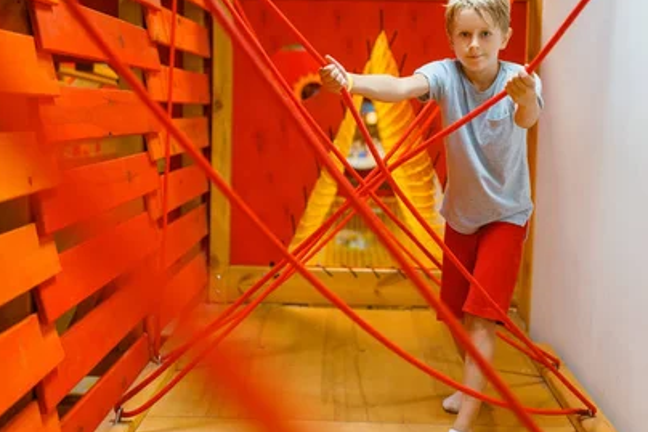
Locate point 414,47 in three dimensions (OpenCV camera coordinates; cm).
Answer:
(30, -56, 239)

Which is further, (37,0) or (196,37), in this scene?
(196,37)

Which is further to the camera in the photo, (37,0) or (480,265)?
(480,265)

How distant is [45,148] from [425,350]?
124cm

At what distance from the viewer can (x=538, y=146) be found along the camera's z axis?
7.16 feet

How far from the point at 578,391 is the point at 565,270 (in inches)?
14.5

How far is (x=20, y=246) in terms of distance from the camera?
109cm

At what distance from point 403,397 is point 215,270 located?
37.0 inches

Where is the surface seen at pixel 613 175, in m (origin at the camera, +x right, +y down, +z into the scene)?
(0.62, -0.09, 1.54)

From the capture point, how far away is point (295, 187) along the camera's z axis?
2.46 metres

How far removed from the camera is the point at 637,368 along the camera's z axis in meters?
1.41

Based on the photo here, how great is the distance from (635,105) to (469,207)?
15.3 inches

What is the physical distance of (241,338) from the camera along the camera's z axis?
2.13 m

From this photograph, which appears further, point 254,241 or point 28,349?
point 254,241

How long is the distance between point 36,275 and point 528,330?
1.55 metres

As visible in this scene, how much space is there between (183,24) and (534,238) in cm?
121

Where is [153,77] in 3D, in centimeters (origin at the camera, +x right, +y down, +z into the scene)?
(-41, -33, 177)

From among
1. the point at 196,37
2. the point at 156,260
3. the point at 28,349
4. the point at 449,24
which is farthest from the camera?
the point at 196,37

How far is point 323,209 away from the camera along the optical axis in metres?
2.45

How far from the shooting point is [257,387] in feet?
5.71

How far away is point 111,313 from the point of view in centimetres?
155

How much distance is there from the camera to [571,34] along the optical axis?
1849mm

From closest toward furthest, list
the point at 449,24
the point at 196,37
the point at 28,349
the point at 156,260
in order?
1. the point at 28,349
2. the point at 449,24
3. the point at 156,260
4. the point at 196,37
